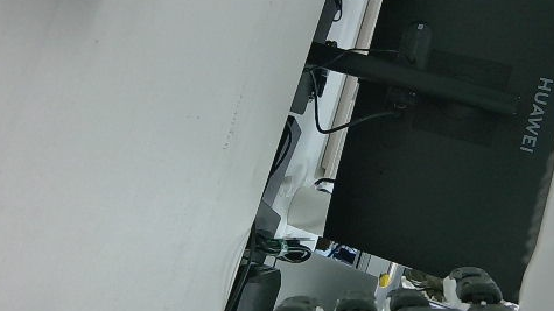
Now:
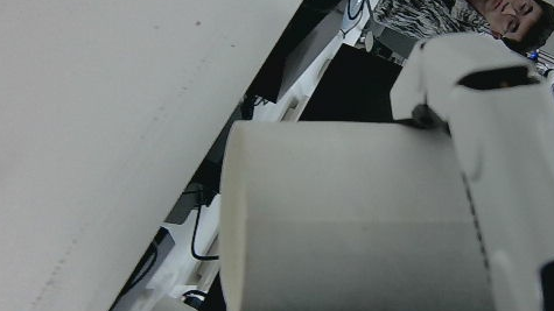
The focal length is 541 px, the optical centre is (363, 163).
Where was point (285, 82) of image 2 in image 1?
out of view
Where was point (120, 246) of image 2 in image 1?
[271, 107]
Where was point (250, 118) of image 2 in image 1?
[340, 6]
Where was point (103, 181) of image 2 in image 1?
[251, 42]
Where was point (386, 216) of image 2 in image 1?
out of view
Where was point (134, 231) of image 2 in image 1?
[278, 94]
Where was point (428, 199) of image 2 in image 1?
out of view
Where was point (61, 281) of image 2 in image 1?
[238, 131]
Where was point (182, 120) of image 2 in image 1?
out of view
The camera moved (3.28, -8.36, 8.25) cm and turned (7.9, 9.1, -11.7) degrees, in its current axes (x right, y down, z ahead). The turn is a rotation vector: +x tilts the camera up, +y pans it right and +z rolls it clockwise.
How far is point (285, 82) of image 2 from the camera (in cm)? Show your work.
Same point in image 1: out of view, so can't triangulate
Depth by eye: about 72.4 cm
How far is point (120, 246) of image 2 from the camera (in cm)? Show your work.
Same point in image 1: (271, 107)
Lens distortion: small
With the camera's turn undone = (271, 107) rotated by (-7.9, -9.1, 11.7) degrees = (187, 154)
Parallax in y = 154 - 246 = -92 px
Pixels from centre = 154 - 163 = -9 px
Depth = (focal length * move down - pixels from centre * move ahead) / parallax = (541 * (-8.36) - (-9) * 8.25) / (-92) = (-4522.76 - (-74.25)) / (-92) = -4448.51 / (-92) = 48.4 cm
